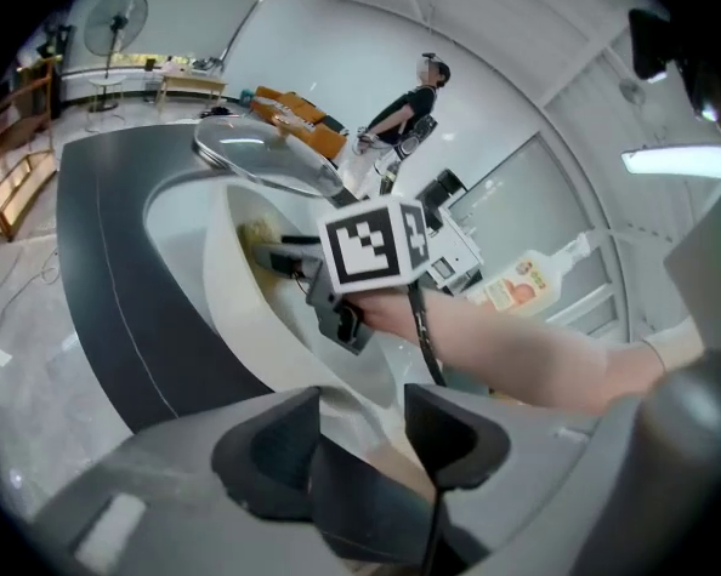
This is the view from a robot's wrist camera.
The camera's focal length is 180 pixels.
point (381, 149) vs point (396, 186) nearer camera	Point (381, 149).
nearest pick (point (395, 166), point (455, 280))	Point (395, 166).
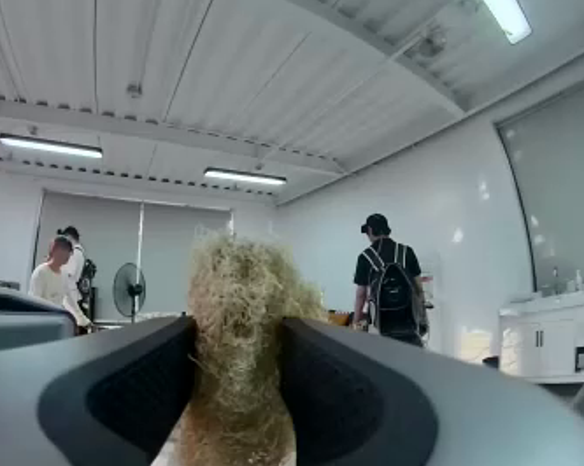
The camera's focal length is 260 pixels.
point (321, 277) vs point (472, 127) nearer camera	Point (472, 127).
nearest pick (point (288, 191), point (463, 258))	Point (463, 258).
